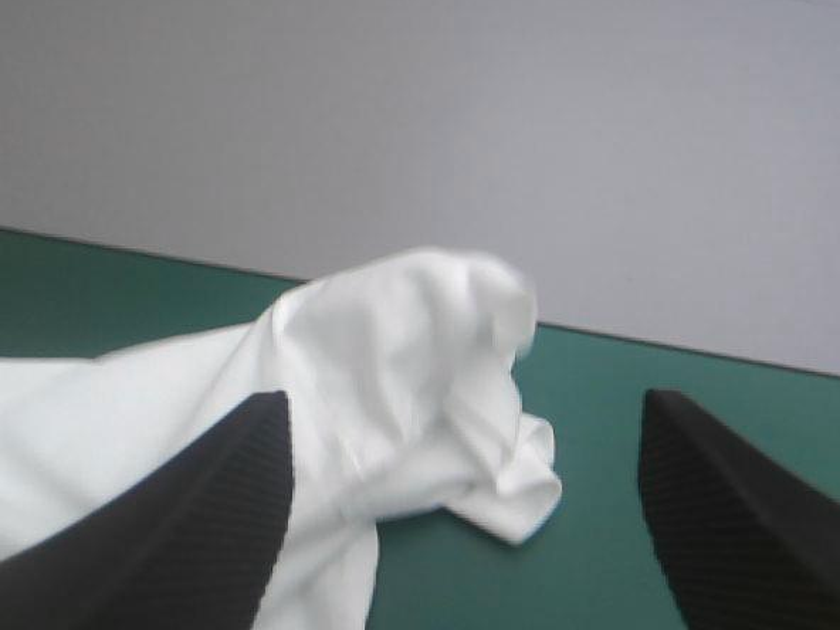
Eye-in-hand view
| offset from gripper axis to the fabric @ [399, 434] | 2.2 centimeters left; 8.4 centimeters down |
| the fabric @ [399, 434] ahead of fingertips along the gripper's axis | 12.1 centimeters |
